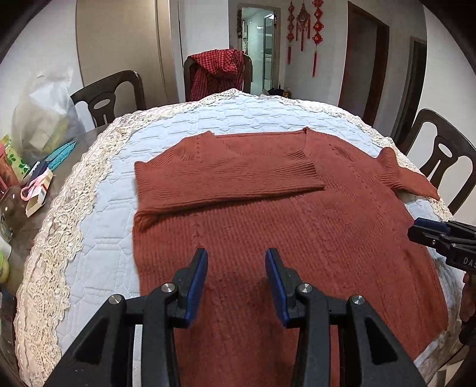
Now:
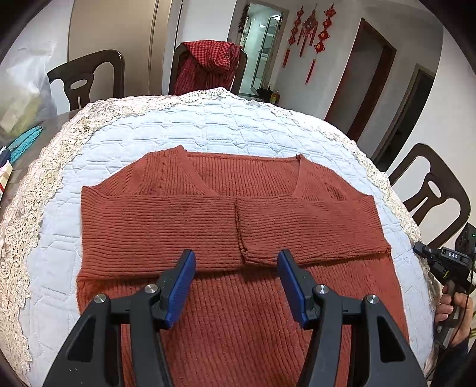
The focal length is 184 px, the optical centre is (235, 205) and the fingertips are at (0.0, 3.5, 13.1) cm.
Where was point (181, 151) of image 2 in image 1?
[210, 135]
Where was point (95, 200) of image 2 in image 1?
[147, 169]
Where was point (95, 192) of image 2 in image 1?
[147, 164]
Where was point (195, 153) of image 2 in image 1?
[221, 135]
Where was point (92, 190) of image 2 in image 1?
[145, 163]
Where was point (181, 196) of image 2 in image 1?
[215, 158]
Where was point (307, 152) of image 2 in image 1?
[313, 127]
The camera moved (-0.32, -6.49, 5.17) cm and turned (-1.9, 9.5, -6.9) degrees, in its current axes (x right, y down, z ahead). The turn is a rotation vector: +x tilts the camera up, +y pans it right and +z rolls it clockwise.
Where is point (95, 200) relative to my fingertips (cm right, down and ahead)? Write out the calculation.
Same point in image 1: (147, 169)
Lens distortion: too large to triangulate
Depth by eye: about 14.6 cm
Right of the camera: about -14.1 cm
Down from the camera: about -0.5 cm
From the fingertips = (right, down, depth) - fingertips = (-14.1, -0.5, 14.6) - (0.0, 3.5, 13.1) = (-14.1, -4.0, 1.5) cm
Is that point where the fingertips would close? no
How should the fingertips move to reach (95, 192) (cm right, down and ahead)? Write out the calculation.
Same point in image 1: (147, 164)
Lens distortion: too large to triangulate
Depth by eye: about 14.9 cm
Right of the camera: about -14.5 cm
Down from the camera: about -1.3 cm
From the fingertips = (right, down, depth) - fingertips = (-14.5, -1.3, 14.9) - (0.0, 3.5, 13.1) = (-14.5, -4.8, 1.8) cm
Is that point where the fingertips would close? no
